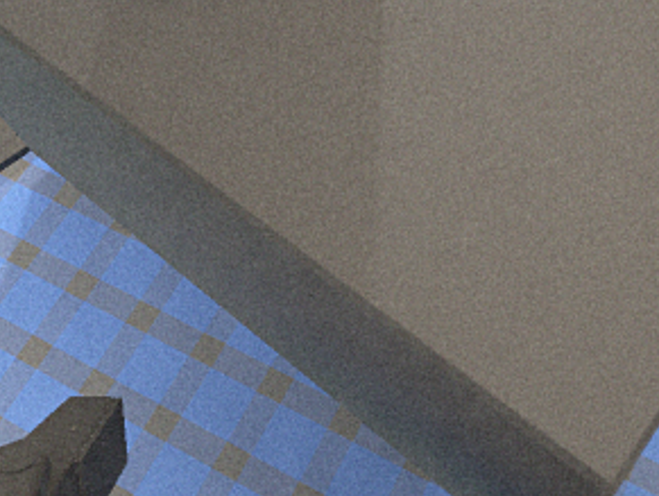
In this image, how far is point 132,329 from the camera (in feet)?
0.587

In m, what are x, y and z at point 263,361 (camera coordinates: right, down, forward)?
(-0.013, 0.022, 0.172)

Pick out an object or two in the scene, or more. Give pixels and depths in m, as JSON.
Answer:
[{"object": "box", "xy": [408, 73], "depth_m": 0.088}]

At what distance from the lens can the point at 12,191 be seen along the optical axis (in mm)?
197

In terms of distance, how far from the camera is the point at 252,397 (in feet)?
0.555

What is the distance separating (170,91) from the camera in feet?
0.301

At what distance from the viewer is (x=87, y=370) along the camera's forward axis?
0.177 m

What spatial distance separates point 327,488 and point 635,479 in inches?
2.22

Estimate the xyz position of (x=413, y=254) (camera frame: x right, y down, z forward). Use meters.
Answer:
(0.008, 0.001, 0.080)

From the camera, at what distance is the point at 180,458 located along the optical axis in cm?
16.7

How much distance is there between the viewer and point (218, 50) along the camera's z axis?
9.3cm

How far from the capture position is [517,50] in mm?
87
